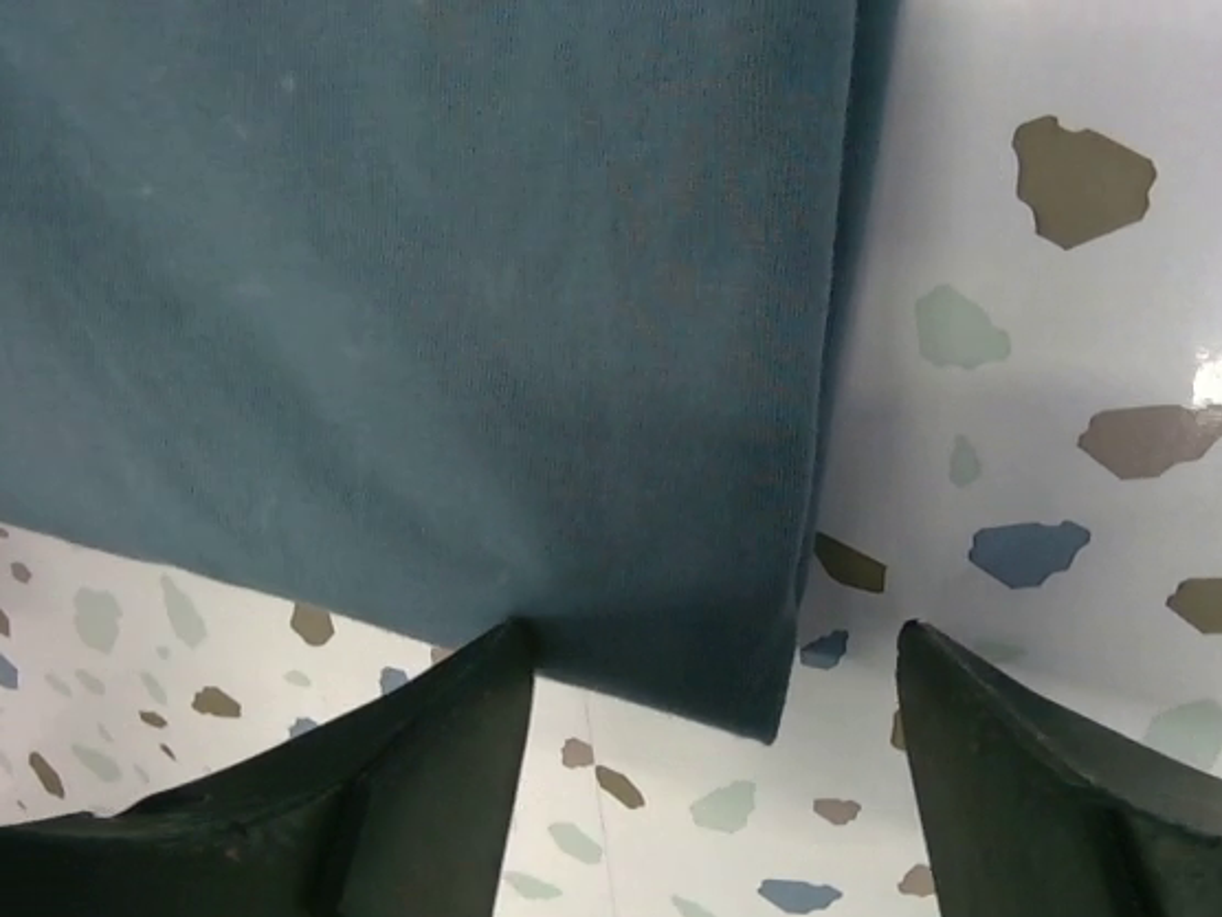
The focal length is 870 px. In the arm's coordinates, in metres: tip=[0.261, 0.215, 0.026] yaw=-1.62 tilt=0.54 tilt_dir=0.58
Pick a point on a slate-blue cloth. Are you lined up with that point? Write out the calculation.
Slate-blue cloth: at (418, 308)
Going straight down, the gripper lands at: (723, 629)
Error right in the picture ≈ -0.056 m
Error up in the picture ≈ 0.052 m
Picture right, in the arm's axes = (cos(yaw), sin(yaw)) = (cos(-1.62), sin(-1.62)) = (-0.049, -0.999)
Picture up, in the arm's axes = (-sin(yaw), cos(yaw)) = (0.999, -0.049)
Move = error right * picture right + error up * picture up = -0.056 * (-0.049, -0.999) + 0.052 * (0.999, -0.049) = (0.055, 0.053) m
New position = tip + move = (0.261, 0.215) + (0.055, 0.053) = (0.316, 0.268) m
Length of the move = sqrt(0.055^2 + 0.053^2) = 0.076 m
Lined up (within 0.02 m)? 0.076 >= 0.02, so no
